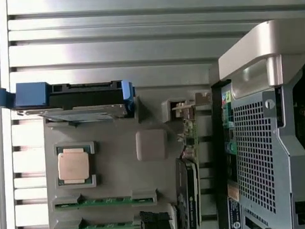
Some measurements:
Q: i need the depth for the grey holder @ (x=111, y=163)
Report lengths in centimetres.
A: 36.1 cm
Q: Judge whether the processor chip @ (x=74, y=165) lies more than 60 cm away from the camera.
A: no
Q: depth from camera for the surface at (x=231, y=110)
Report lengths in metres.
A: 0.336 m
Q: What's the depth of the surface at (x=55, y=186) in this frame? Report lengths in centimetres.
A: 35.3 cm
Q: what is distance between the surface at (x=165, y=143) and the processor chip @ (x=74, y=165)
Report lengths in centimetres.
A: 17.0 cm
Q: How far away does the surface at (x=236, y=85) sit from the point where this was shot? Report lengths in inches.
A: 12.8 in
